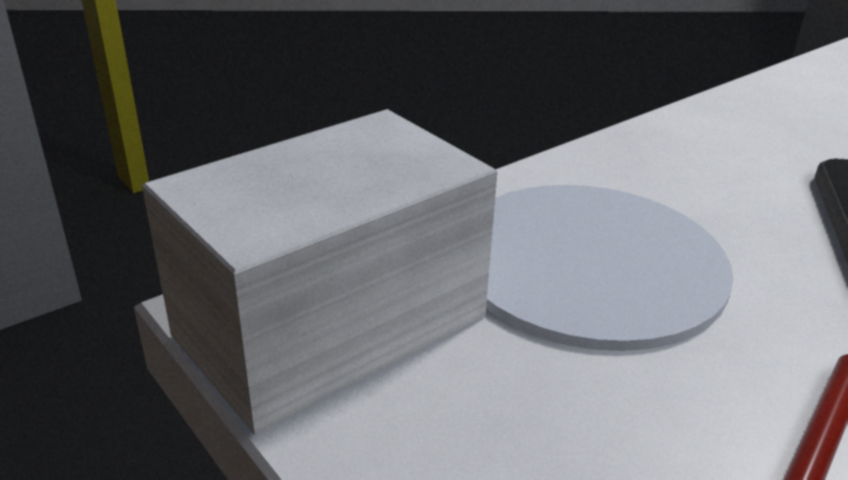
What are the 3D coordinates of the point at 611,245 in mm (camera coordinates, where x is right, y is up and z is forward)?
(65, -2, 281)

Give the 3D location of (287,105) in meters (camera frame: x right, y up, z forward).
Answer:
(-0.409, 0.403, 2.421)

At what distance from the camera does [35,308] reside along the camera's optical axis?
155.0 cm

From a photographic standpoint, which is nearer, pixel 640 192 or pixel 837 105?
pixel 640 192

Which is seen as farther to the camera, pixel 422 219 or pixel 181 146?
pixel 181 146

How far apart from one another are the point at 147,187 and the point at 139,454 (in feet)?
3.914

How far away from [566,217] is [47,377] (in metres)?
1.361

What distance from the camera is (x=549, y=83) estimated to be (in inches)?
102.93

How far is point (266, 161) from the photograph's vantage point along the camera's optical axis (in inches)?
8.80

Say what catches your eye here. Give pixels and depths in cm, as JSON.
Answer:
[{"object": "coaster", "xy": [603, 269], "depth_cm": 26.8}]

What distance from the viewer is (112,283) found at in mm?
1660

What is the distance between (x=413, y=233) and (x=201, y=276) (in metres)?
0.055

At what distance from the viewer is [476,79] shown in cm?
262.8

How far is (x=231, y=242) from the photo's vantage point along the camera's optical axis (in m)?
0.189

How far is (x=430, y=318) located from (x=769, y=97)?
259 mm

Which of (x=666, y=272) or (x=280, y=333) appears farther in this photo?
(x=666, y=272)

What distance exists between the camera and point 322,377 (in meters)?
0.215

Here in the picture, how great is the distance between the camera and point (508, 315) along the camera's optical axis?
0.248 m
